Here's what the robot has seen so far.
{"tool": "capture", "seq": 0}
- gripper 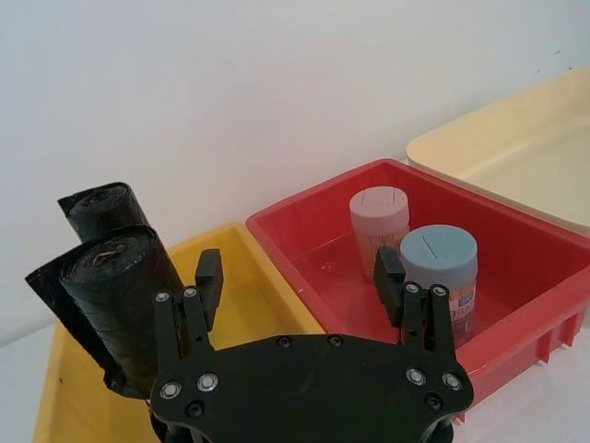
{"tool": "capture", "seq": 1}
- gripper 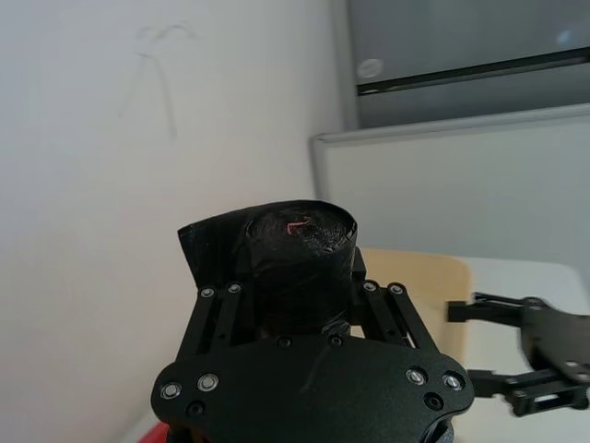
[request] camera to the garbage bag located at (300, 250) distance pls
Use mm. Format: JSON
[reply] {"answer_mm": 146}
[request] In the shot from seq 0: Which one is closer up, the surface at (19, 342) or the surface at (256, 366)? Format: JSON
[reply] {"answer": "surface at (256, 366)"}
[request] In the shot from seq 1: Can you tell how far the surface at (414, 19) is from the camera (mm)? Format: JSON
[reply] {"answer_mm": 1015}
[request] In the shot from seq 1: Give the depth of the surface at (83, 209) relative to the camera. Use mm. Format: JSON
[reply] {"answer_mm": 344}
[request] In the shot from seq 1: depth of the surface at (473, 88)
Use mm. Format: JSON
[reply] {"answer_mm": 1019}
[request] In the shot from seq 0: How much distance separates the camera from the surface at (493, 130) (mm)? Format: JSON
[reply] {"answer_mm": 507}
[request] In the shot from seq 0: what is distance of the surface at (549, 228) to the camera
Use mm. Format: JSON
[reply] {"answer_mm": 290}
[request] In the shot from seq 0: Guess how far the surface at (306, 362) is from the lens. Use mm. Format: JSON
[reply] {"answer_mm": 114}
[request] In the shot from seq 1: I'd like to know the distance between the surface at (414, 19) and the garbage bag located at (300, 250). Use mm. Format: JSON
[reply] {"answer_mm": 1099}
